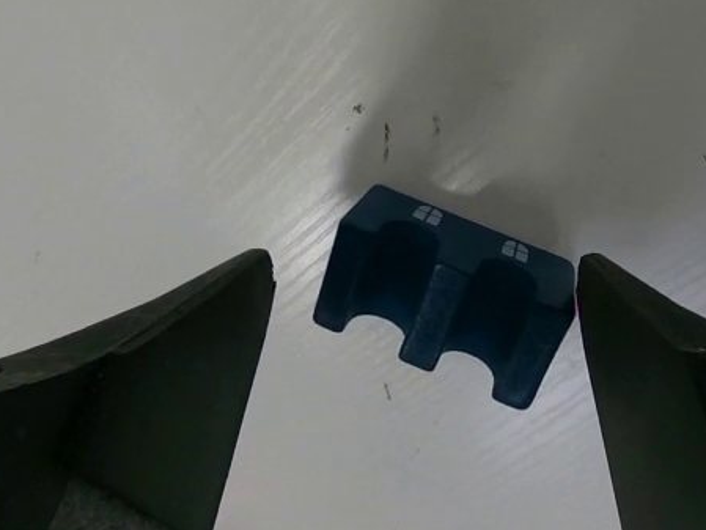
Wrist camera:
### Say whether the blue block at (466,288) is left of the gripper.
no

